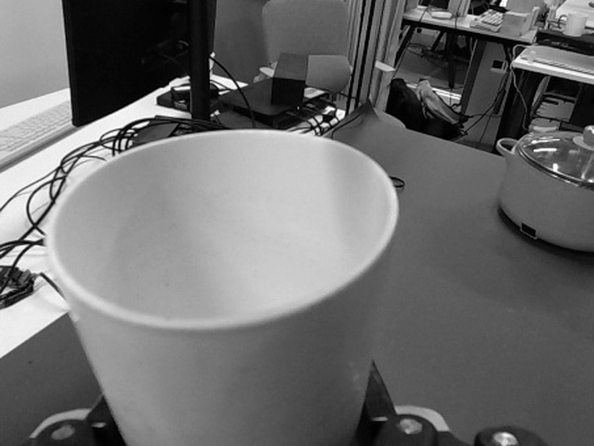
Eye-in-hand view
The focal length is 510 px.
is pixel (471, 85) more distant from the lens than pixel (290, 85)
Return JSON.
{"answer": true}
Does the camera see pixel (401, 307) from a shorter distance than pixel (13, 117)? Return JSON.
{"answer": true}
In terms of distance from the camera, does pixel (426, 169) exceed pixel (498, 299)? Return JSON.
{"answer": true}
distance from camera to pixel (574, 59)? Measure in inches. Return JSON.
{"answer_in": 85}
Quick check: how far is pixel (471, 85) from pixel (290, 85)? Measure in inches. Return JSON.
{"answer_in": 79}
